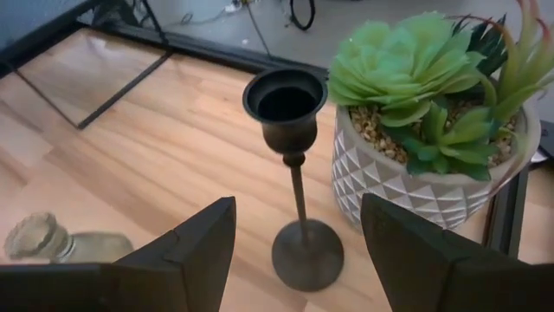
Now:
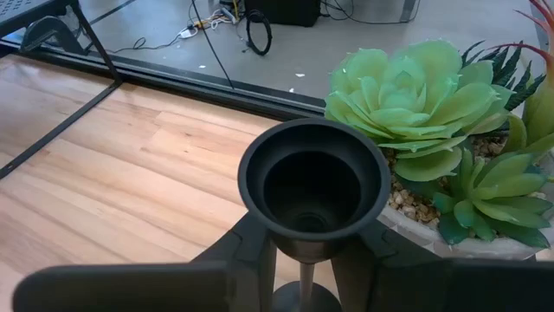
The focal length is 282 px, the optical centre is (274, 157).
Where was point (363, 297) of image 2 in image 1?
on the gripper
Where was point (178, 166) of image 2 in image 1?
[217, 125]
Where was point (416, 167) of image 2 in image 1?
[396, 117]
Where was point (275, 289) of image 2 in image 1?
[290, 225]
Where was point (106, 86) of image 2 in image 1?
[159, 56]
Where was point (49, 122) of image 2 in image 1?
[115, 86]
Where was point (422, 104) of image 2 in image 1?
[409, 67]
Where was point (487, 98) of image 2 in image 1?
[458, 62]
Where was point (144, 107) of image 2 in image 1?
[191, 75]
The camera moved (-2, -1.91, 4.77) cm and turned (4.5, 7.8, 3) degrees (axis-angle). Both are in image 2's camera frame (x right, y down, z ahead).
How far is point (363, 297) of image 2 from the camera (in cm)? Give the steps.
Same point in image 1: it moves with the camera, so can't triangulate
Depth by eye ≈ 6.9 cm
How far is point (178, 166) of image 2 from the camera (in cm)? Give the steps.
Same point in image 1: (217, 125)
Lens distortion: small
Corrected for the turn = (217, 125) rotated by (-4.5, -7.8, -3) degrees = (175, 151)
Parallax in y = 151 − 166 = -15 px
Pixels from centre = 151 − 157 = -6 px
Depth = (focal length × move down − pixels from centre × move ahead) ÷ parallax = (282 × (-1.91) − (-6) × 4.77) ÷ (-15) = (-538.62 − (-28.62)) ÷ (-15) = -510 ÷ (-15) = 34.0 cm
